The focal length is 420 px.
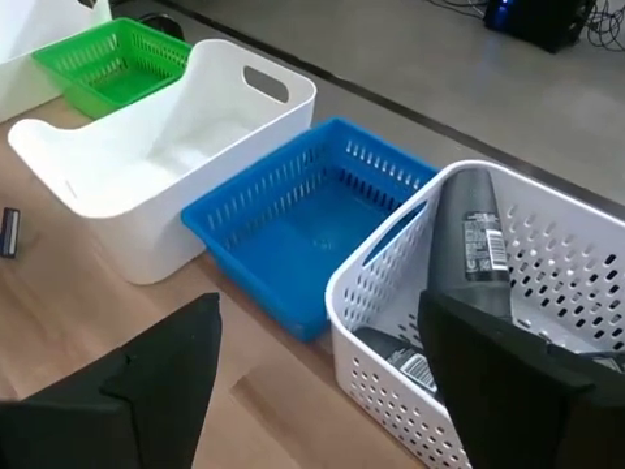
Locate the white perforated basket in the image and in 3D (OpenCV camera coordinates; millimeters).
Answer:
(591,272), at (158, 22, 247)

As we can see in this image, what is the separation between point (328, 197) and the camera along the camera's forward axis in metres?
0.349

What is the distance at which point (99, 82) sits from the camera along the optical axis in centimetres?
46.0

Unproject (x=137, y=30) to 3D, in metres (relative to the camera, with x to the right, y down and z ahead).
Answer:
(-0.191, -0.222, 0.445)

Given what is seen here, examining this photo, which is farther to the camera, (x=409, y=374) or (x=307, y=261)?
(x=307, y=261)

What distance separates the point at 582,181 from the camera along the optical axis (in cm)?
169.1

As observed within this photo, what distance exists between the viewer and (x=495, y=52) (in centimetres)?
234.8

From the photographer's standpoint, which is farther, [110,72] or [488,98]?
[488,98]

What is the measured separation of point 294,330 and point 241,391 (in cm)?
4.8

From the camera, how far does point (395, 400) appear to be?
191mm

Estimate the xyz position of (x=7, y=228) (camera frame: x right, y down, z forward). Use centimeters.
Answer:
(-24.0, -0.5, 31.5)

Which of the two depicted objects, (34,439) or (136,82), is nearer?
(34,439)

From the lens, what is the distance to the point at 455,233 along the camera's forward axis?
239 mm

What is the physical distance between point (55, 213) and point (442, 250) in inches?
11.98

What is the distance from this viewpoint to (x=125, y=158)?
362mm

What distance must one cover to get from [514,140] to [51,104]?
1835 mm

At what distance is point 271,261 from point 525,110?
2.067 meters

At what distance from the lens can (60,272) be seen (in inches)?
11.75
